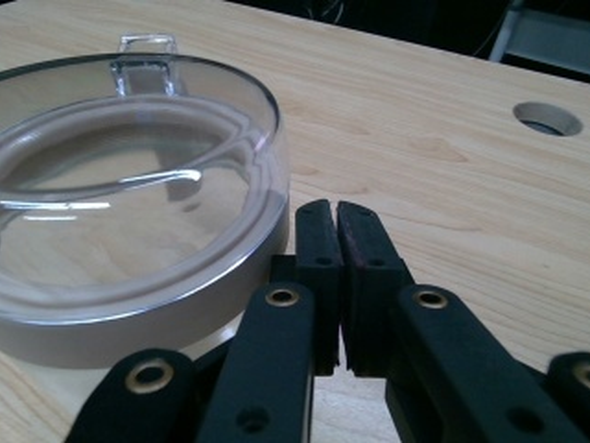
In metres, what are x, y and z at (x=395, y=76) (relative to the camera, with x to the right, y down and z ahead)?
(0.086, -0.124, 0.342)

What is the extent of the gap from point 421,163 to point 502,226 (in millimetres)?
64

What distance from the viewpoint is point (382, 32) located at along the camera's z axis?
4.764 feet

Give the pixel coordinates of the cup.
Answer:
(93,202)

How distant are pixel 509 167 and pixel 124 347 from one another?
0.824ft

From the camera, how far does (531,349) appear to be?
6.51 inches

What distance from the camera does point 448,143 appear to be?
0.272 meters

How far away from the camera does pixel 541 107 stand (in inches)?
12.32

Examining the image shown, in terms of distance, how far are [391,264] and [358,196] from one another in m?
0.156

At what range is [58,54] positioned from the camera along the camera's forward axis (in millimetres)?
354

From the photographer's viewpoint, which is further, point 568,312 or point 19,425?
point 568,312

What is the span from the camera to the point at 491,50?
1.406 meters

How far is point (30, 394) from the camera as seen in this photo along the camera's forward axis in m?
0.148

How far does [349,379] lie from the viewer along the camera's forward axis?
0.509 ft

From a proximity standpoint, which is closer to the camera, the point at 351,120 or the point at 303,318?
the point at 303,318

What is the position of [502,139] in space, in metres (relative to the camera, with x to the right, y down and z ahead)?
(0.145, -0.057, 0.277)

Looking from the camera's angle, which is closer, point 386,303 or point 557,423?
point 557,423

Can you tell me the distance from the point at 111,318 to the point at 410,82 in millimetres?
319
